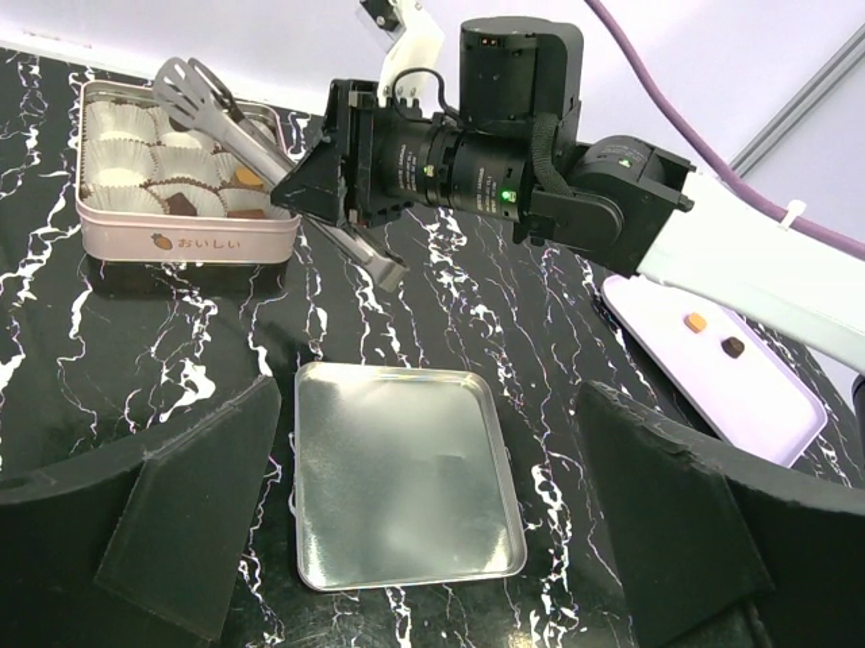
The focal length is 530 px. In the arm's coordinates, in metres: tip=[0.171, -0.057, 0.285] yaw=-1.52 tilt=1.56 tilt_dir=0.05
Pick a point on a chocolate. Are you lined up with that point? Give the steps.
Chocolate: pixel (179, 203)
Where the gripper would land if lowered straight down: (282, 604)
Error right in the image ≈ -0.160 m
Error up in the image ≈ 0.315 m
Image right, in the arm's axes = (cos(yaw), sin(yaw)) = (cos(-1.52), sin(-1.52)) = (0.051, -0.999)
Image up, in the arm's axes = (-sin(yaw), cos(yaw)) = (0.999, 0.051)
Move = error right × image right + error up × image up = -0.160 × (0.051, -0.999) + 0.315 × (0.999, 0.051) = (0.307, 0.176) m
Goal = tip + move = (0.171, -0.057) + (0.307, 0.176) = (0.478, 0.119) m
Length of the move = √(0.307² + 0.176²) = 0.354 m
Lined up (within 0.02 m)? 0.354 ≥ 0.02, so no
